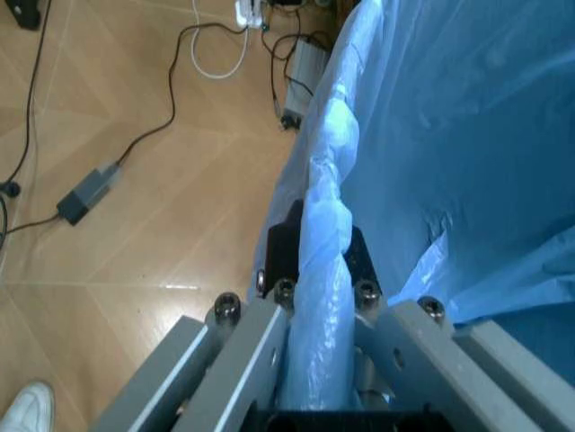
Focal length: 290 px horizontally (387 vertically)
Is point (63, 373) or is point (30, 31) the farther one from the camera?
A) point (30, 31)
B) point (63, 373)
A
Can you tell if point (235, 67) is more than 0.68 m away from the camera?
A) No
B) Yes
B
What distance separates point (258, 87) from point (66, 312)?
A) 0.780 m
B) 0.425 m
A
